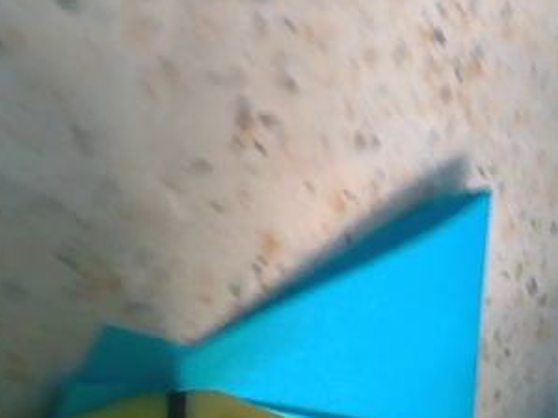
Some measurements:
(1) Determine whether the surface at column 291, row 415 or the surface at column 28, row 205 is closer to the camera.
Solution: In this photo, of the surface at column 291, row 415 and the surface at column 28, row 205, the one closer to the camera is the surface at column 28, row 205.
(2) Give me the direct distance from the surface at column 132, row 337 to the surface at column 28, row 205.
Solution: The straight-line distance between the surface at column 132, row 337 and the surface at column 28, row 205 is 24 mm.
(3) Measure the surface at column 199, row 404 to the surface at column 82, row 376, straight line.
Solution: The 3D distance between the surface at column 199, row 404 and the surface at column 82, row 376 comes to 14 mm.
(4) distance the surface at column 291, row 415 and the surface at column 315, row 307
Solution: The distance of the surface at column 291, row 415 from the surface at column 315, row 307 is about 17 mm.
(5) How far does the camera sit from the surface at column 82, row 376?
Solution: Looking through the camera, the surface at column 82, row 376 is about 83 mm away.
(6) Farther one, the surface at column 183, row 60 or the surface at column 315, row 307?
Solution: From the camera's viewpoint, the farther of the surface at column 183, row 60 and the surface at column 315, row 307 is the surface at column 315, row 307.
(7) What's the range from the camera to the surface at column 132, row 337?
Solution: From the lens, the surface at column 132, row 337 is about 86 mm away.
